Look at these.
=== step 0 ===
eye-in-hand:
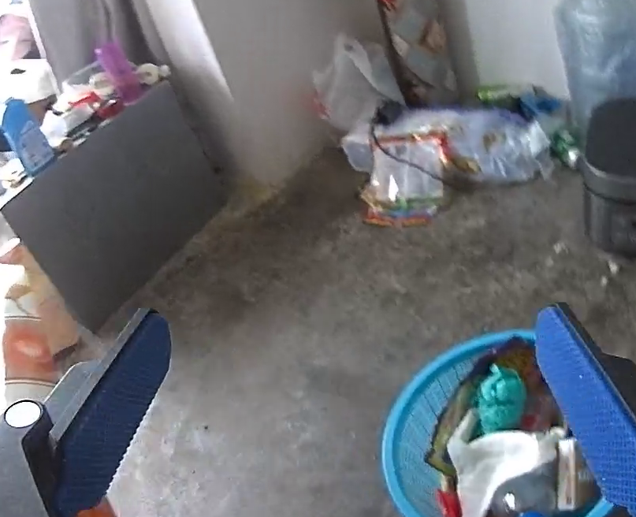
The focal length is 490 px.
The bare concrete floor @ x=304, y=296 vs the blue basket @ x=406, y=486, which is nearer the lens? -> the blue basket
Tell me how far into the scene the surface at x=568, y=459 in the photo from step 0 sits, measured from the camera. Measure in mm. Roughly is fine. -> 419 mm
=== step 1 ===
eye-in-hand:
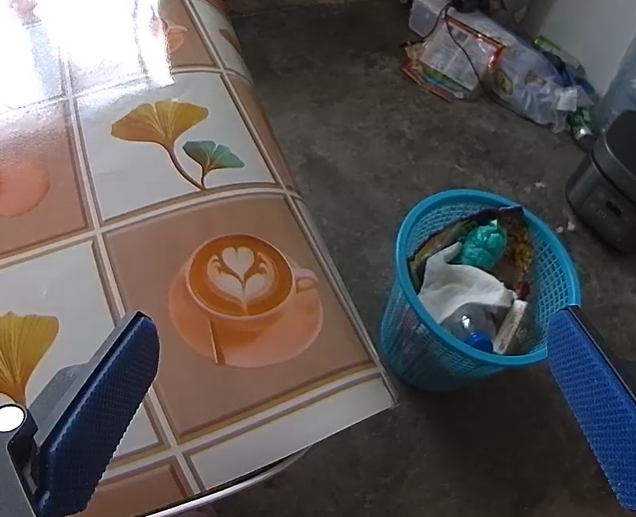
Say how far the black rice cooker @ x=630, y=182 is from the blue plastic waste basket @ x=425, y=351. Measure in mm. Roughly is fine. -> 561 mm
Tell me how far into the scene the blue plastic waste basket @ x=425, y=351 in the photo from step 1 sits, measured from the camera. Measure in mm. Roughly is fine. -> 564 mm
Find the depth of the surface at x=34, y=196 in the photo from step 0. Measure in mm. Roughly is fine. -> 952 mm
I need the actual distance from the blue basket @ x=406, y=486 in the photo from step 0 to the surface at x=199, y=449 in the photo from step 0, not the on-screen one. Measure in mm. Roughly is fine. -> 476 mm
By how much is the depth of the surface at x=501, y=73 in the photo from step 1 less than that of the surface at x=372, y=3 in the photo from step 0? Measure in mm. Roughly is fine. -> 261 mm
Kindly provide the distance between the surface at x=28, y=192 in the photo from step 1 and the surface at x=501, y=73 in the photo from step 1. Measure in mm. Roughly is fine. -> 1159 mm
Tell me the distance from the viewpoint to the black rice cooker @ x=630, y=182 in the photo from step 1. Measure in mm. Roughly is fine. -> 772 mm
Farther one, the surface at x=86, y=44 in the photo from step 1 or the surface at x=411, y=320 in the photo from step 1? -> the surface at x=411, y=320 in the photo from step 1
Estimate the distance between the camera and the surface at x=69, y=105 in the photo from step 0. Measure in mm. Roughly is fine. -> 1146 mm
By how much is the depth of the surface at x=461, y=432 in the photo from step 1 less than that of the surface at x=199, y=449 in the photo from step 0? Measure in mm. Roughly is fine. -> 132 mm
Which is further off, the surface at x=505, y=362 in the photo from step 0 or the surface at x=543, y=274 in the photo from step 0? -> the surface at x=543, y=274 in the photo from step 0
